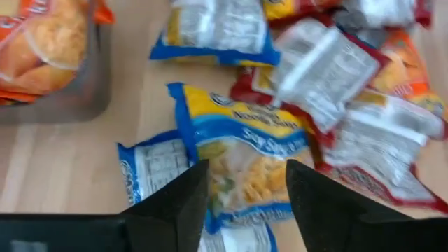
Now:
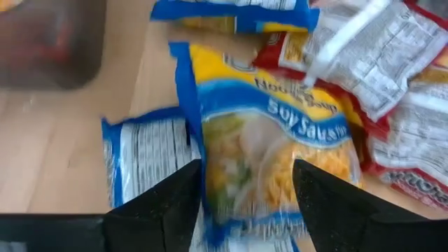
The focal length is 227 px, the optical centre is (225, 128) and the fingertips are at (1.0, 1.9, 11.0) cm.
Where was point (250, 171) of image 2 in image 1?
[232, 182]
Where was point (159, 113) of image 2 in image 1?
[161, 137]
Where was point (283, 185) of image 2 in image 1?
[257, 187]
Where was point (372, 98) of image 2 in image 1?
[321, 117]
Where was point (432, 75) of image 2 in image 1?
[365, 96]
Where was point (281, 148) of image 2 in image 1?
[254, 162]
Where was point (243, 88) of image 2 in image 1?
[225, 121]
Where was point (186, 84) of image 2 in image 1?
[184, 119]
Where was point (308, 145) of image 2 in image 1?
[274, 158]
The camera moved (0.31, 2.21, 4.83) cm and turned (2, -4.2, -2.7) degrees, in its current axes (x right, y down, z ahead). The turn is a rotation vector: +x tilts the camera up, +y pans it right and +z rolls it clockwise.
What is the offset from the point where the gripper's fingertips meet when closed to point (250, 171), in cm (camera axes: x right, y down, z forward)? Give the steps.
Match in image 1: (232, 182)
Lens distortion: small
Without the rotation = (232, 182) rotated by (-2, 4.2, 2.7) degrees = (246, 191)
Parallax in y = 191 - 171 = 20 px
Pixels from centre = 191 - 128 = 63 px
Depth = (focal length · move down - pixels from centre · move ahead) / parallax = (227 · 2.21 - 63 · 4.83) / 20 = (501.67 - 304.29) / 20 = 197.38 / 20 = 9.9 cm
Right of the camera = (x - centre x) · depth / focal length = (250 - 225) · 9.9 / 227 = 1.1 cm
Down from the camera = (y - centre y) · depth / focal length = (171 - 128) · 9.9 / 227 = 1.9 cm
Offset = (right, down, depth) - fingertips = (1.1, 1.9, 9.9) - (1.0, 1.9, 11.0) = (0.1, 0.0, -1.1) cm
Between the fingers? yes
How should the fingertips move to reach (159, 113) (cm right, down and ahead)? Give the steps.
Match in image 1: (161, 137)
Lens distortion: small
Without the rotation = (161, 137) rotated by (-2, 4.2, 2.7) degrees = (178, 142)
Parallax in y = 142 - 113 = 29 px
Pixels from centre = 142 - 128 = 14 px
Depth = (focal length · move down - pixels from centre · move ahead) / parallax = (227 · 2.21 - 14 · 4.83) / 29 = (501.67 - 67.62) / 29 = 434.05 / 29 = 15.0 cm
Right of the camera = (x - centre x) · depth / focal length = (159 - 225) · 15.0 / 227 = -4.4 cm
Down from the camera = (y - centre y) · depth / focal length = (113 - 128) · 15.0 / 227 = -1.0 cm
Offset = (right, down, depth) - fingertips = (-4.4, -1.0, 15.0) - (1.0, 1.9, 11.0) = (-5.4, -2.9, 4.0) cm
Between the fingers? no
